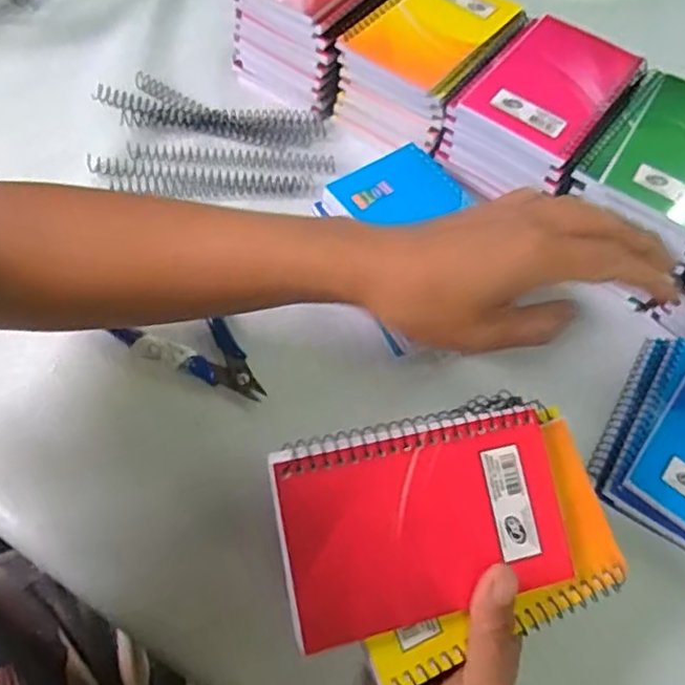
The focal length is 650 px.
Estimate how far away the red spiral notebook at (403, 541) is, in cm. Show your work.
Opposite edges: (281, 553), (556, 487)
Real size ≈ 12.6 cm
Size in pixels = √((556 - 281)² + (553 - 487)²) = 283 px
Depth = focal length · real size / size in pixels = 650 · 12.6 / 283 = 28.9 cm
